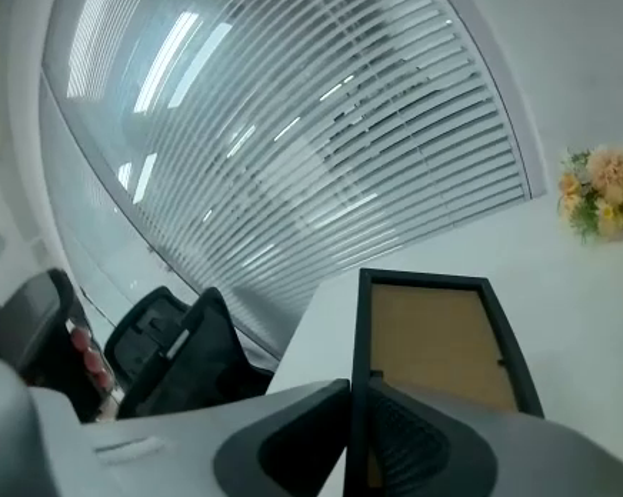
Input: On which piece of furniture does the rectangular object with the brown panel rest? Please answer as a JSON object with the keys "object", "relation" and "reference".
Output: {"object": "rectangular object with a brown panel", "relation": "on", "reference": "white table"}
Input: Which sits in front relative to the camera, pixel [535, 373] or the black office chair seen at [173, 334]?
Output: pixel [535, 373]
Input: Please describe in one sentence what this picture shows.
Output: The picture shows an office-like room seen from a gripper-mounted camera, with a black-framed object with a brown panel on a white table, flowers to the right, black chairs to the left and a window with horizontal blinds behind.
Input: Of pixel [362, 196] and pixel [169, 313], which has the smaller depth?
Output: pixel [362, 196]
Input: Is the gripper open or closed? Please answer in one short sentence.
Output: The gripper appears to be closed, with its fingers together at the edge of the frame.
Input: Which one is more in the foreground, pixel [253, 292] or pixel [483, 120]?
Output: pixel [483, 120]
